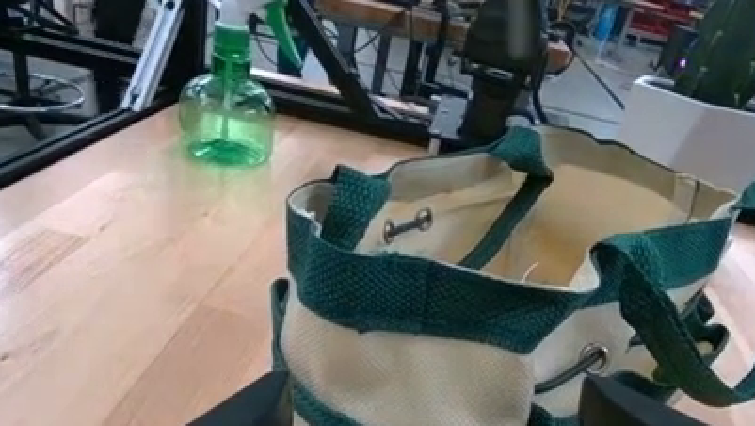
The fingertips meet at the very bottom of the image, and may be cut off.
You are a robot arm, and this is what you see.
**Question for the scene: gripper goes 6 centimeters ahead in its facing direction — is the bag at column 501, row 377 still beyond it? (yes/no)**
No.

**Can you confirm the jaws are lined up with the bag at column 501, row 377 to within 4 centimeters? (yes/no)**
Yes.

